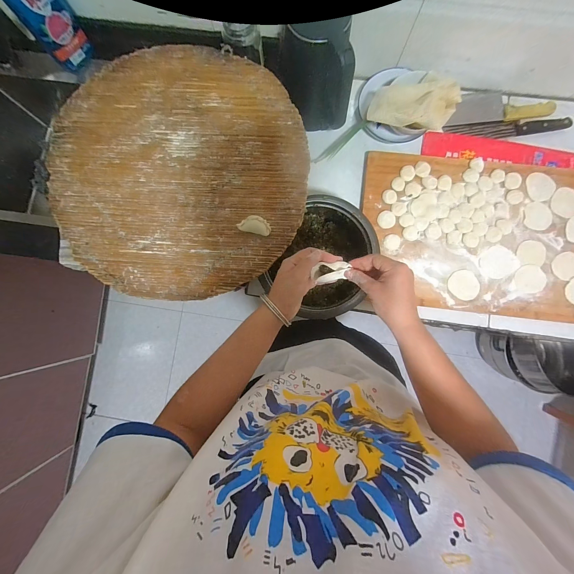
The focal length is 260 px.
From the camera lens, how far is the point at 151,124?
50.4cm

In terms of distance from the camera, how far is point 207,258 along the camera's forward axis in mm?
472

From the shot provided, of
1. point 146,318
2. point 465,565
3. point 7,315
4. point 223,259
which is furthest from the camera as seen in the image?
point 146,318

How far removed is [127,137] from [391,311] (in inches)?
22.88

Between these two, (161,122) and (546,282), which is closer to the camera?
(161,122)

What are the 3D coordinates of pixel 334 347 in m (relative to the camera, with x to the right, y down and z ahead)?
(0.088, 0.111, 0.469)

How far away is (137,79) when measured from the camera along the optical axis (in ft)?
1.68

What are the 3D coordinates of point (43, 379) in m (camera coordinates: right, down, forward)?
(-0.984, 0.372, 1.032)

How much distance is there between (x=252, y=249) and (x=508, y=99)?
0.79 m

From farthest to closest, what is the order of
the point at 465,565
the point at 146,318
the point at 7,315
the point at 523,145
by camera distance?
the point at 146,318 > the point at 7,315 > the point at 523,145 > the point at 465,565

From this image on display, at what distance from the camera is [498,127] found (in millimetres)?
660

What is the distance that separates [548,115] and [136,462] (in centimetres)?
107.6

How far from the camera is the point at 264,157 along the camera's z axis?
49.1 cm

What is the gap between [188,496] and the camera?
7.70 inches

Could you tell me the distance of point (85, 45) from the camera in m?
0.62

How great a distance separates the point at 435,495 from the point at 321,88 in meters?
0.68

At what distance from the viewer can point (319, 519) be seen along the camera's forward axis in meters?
0.18

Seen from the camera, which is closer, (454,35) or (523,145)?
(454,35)

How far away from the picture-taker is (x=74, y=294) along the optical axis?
1.07 meters

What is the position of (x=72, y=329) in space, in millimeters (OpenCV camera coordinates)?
(-927, 181, 1104)

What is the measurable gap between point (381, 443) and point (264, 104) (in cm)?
58.2

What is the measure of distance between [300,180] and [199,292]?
0.28 meters

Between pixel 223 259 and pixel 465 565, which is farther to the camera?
pixel 223 259
